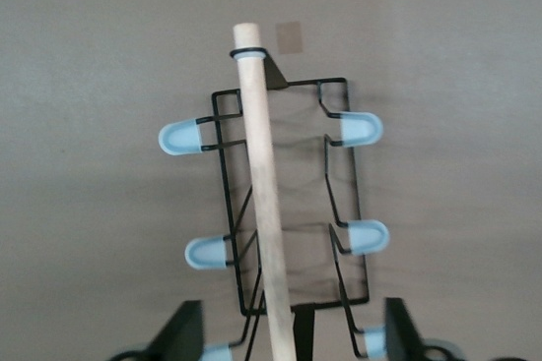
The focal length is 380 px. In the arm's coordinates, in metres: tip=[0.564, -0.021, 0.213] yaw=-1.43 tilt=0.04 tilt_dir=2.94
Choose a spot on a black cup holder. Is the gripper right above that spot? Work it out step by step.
Black cup holder: pixel (296, 205)
Where the gripper would land: (311, 203)
Error right in the image ~ -0.014 m
Error up in the image ~ -0.002 m
Image right, in the arm's axes = (cos(yaw), sin(yaw)) = (cos(-1.43), sin(-1.43)) = (0.140, -0.990)
Image up, in the arm's axes = (-sin(yaw), cos(yaw)) = (0.990, 0.140)
Move = error right * image right + error up * image up = -0.014 * (0.140, -0.990) + (-0.002) * (0.990, 0.140) = (-0.004, 0.014) m
New position = tip + move = (0.564, -0.021) + (-0.004, 0.014) = (0.560, -0.007) m
Distance to move = sqrt((-0.004)**2 + 0.014**2) = 0.015 m
Lined up (within 0.02 m)? 0.015 < 0.02, so yes
